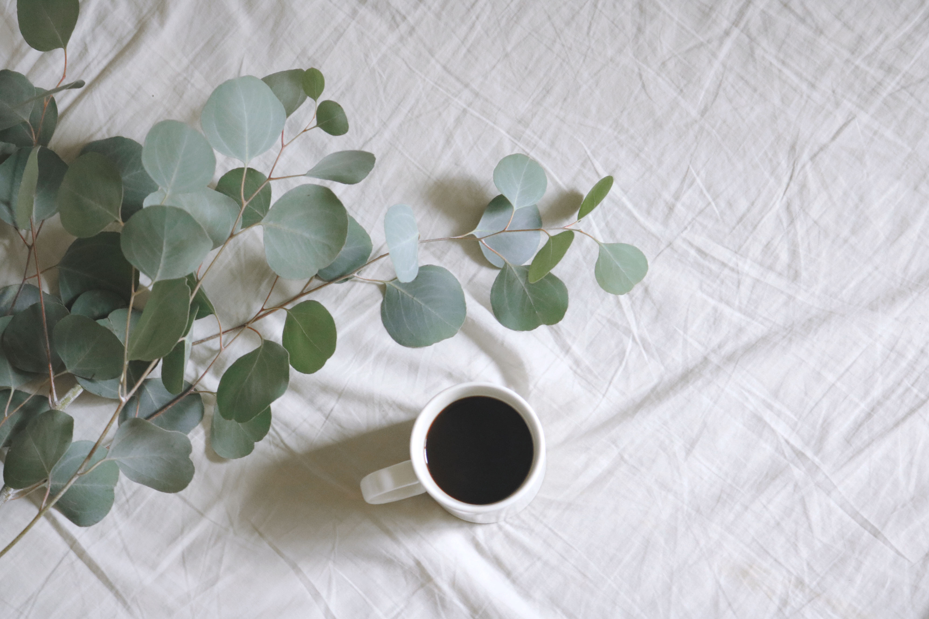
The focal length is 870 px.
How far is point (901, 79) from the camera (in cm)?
62.5
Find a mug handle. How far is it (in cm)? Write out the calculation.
Location: (391, 484)
Edge pixels: (361, 491), (418, 479)
Size in pixels = √((418 − 361)² + (491 − 479)²) = 58 px
Physical size ≈ 3.7 cm
Depth = focal length × physical size / size in pixels = 870 × 3.7 / 58 = 55.5 cm
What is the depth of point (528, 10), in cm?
63.5
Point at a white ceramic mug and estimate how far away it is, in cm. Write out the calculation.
Location: (419, 471)
Edge pixels: (361, 490), (544, 436)
Size in pixels = √((544 − 361)² + (490 − 436)²) = 191 px
Physical size ≈ 12.2 cm
Depth = focal length × physical size / size in pixels = 870 × 12.2 / 191 = 55.6 cm
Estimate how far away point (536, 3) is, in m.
0.635
